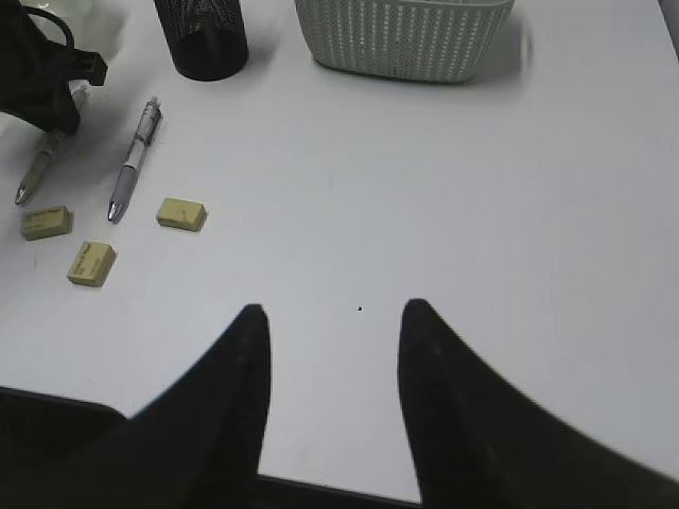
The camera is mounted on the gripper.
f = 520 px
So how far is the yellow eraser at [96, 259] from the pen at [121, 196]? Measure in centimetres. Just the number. 6.3
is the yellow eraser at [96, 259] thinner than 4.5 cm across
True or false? True.
